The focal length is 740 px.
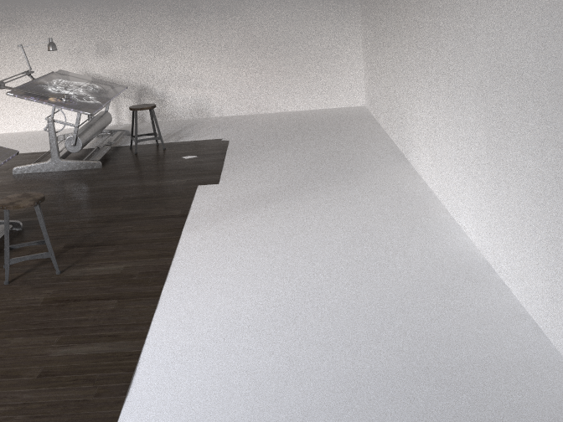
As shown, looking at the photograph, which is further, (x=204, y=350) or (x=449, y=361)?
(x=204, y=350)

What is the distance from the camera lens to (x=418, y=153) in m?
6.72

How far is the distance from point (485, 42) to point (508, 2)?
19.2 inches

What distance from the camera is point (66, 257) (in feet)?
17.4

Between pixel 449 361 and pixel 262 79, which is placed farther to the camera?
pixel 262 79

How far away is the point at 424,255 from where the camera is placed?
4.90 meters

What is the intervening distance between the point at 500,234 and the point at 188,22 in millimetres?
6704

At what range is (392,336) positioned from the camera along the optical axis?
3.89 meters

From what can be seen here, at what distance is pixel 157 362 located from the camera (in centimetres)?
377

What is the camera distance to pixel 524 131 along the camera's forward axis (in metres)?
3.80

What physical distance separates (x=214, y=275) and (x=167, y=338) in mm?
850

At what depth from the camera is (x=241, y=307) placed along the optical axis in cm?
432

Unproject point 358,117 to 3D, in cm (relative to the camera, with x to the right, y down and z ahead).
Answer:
(99, -120, 956)

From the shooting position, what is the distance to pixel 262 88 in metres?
10.3

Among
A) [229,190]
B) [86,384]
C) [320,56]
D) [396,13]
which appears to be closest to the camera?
[86,384]

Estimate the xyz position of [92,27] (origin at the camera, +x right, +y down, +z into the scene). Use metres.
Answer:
(-2.62, -2.54, 9.97)

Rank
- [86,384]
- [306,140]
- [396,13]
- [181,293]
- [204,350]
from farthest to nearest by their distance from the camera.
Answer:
1. [306,140]
2. [396,13]
3. [181,293]
4. [204,350]
5. [86,384]

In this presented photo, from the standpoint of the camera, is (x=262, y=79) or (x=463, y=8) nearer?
(x=463, y=8)

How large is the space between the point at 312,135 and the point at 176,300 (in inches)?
181

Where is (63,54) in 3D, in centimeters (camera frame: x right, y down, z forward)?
(-305, -218, 1007)

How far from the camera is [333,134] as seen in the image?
8.69 m

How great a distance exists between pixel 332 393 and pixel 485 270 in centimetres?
164

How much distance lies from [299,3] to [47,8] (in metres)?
3.48
